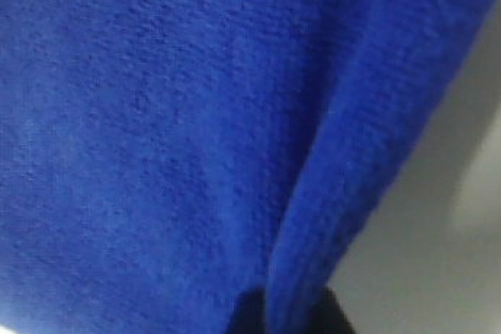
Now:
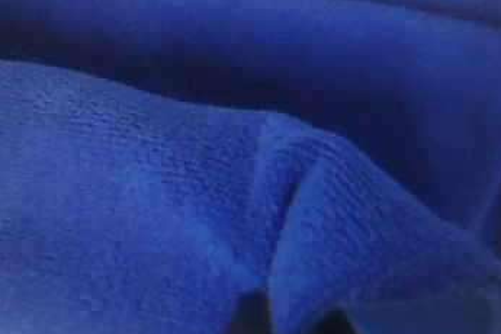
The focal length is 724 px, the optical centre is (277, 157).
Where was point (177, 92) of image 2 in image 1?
out of view
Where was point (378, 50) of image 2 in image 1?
out of view
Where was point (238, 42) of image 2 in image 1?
out of view
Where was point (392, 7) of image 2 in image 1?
out of view
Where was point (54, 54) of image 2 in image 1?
out of view
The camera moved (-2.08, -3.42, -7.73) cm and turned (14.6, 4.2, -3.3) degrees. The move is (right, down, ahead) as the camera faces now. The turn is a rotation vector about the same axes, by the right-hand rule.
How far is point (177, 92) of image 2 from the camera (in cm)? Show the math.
In image 1: out of view, so can't triangulate
Estimated depth ≈ 19.2 cm
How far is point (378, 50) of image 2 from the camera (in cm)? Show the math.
In image 1: out of view, so can't triangulate
Estimated depth ≈ 17.3 cm
